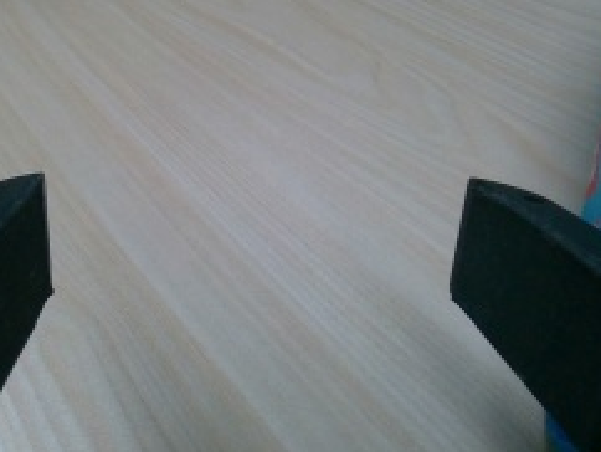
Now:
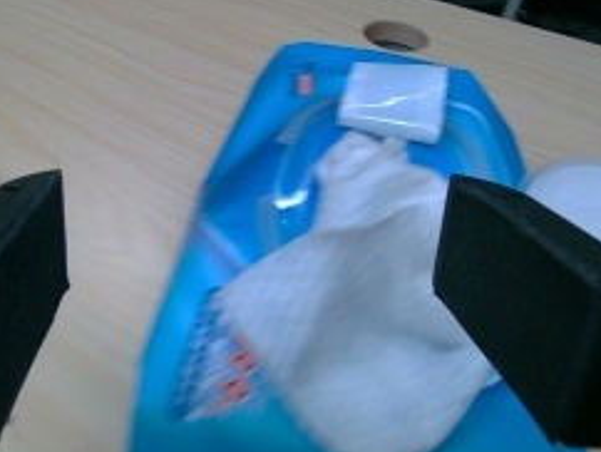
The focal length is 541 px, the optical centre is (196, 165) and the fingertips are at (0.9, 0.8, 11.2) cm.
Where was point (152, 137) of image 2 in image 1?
[478, 31]
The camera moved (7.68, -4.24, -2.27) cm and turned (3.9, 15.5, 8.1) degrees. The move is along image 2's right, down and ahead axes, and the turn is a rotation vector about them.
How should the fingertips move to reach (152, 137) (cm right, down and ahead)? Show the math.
Same point in image 1: (478, 31)
Lens distortion: small
Corrected for the turn = (478, 31) rotated by (-3.9, -15.5, -8.1) degrees = (293, 55)
Shift in x = 293 - 152 = 141 px
Pixels from centre = 293 - 196 = 97 px
Depth = (focal length * move right - pixels from centre * move ahead) / shift = (541 * 7.68 - 97 * (-2.27)) / 141 = (4154.88 - (-220.19)) / 141 = 4375.07 / 141 = 31.0 cm
Right of the camera = (x - centre x) * depth / focal length = (152 - 196) * 31.0 / 541 = -2.5 cm
Down from the camera = (y - centre y) * depth / focal length = (137 - 165) * 31.0 / 541 = -1.6 cm
Offset = (right, down, depth) - fingertips = (-2.5, -1.6, 31.0) - (0.9, 0.8, 11.2) = (-3.4, -2.4, 19.8) cm
Between the fingers? no
